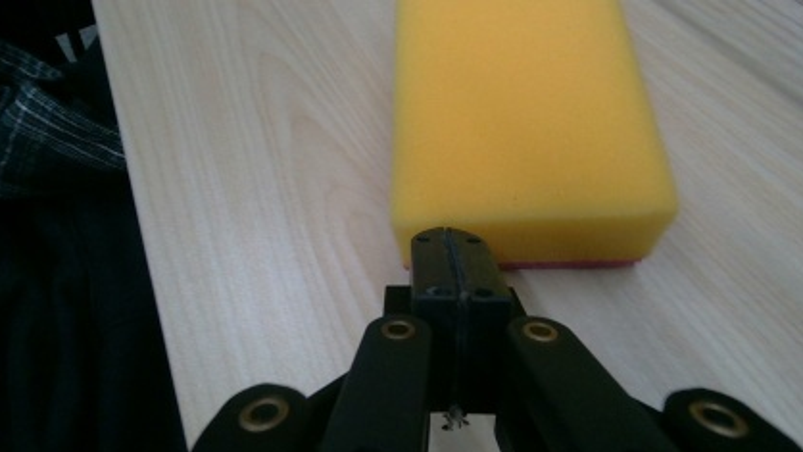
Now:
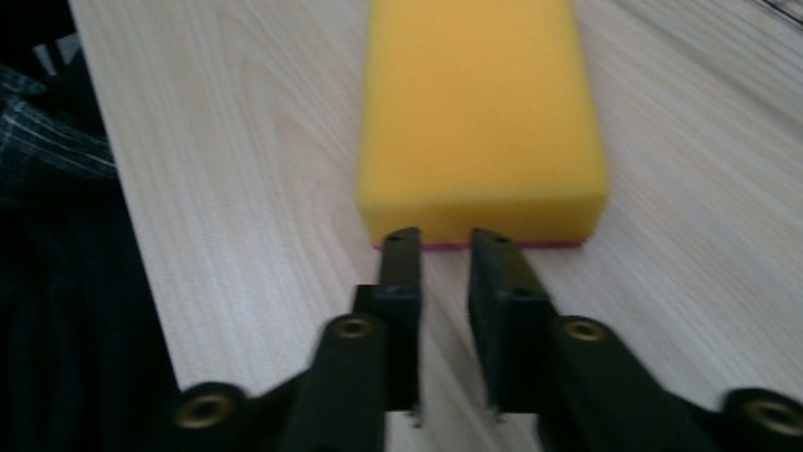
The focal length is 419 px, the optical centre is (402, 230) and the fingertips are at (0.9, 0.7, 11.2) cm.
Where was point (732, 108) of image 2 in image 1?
[788, 122]
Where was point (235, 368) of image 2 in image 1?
[236, 379]
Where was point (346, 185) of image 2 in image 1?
[364, 189]
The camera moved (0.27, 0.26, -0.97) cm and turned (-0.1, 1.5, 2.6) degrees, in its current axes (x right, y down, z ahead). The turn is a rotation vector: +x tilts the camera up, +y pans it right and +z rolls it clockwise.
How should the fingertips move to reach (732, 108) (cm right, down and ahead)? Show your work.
In image 1: (788, 122)
Lens distortion: small
Corrected for the turn = (788, 122) rotated by (0.1, -1.5, -2.6) degrees = (763, 107)
Shift in x = 763 − 732 = 31 px
Pixels from centre = 763 − 402 = 361 px
Depth = (focal length × move right − pixels from centre × move ahead) / shift = (419 × 0.27 − 361 × (-0.97)) / 31 = (113.13 − (-350.17)) / 31 = 463.3 / 31 = 14.9 cm
Right of the camera ≈ 11.9 cm
Down from the camera ≈ -4.4 cm
From the fingertips = (right, down, depth) − fingertips = (11.9, -4.4, 14.9) − (0.9, 0.7, 11.2) = (11.0, -5.1, 3.7) cm
Between the fingers? no
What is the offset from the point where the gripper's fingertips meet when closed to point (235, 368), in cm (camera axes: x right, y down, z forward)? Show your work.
In image 1: (236, 379)
Lens distortion: small
Corrected for the turn = (236, 379) rotated by (0.1, -1.5, -2.6) degrees = (230, 387)
Shift in y = 387 − 368 = 19 px
Pixels from centre = 387 − 230 = 157 px
Depth = (focal length × move down − pixels from centre × move ahead) / shift = (419 × 0.26 − 157 × (-0.97)) / 19 = (108.94 − (-152.29)) / 19 = 261.23 / 19 = 13.7 cm
Right of the camera = (x − centre x) × depth / focal length = (235 − 402) × 13.7 / 419 = -5.5 cm
Down from the camera = (y − centre y) × depth / focal length = (368 − 230) × 13.7 / 419 = 4.5 cm
From the fingertips = (right, down, depth) − fingertips = (-5.5, 4.5, 13.7) − (0.9, 0.7, 11.2) = (-6.4, 3.8, 2.5) cm
Between the fingers? no
